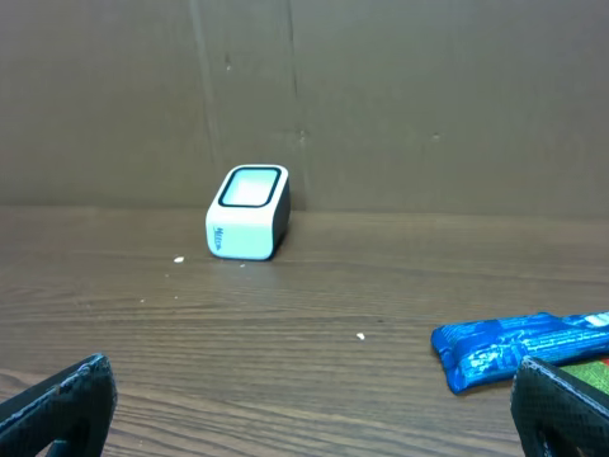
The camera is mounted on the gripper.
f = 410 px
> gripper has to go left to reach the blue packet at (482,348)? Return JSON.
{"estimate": false}
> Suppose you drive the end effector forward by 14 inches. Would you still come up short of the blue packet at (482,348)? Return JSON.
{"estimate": false}
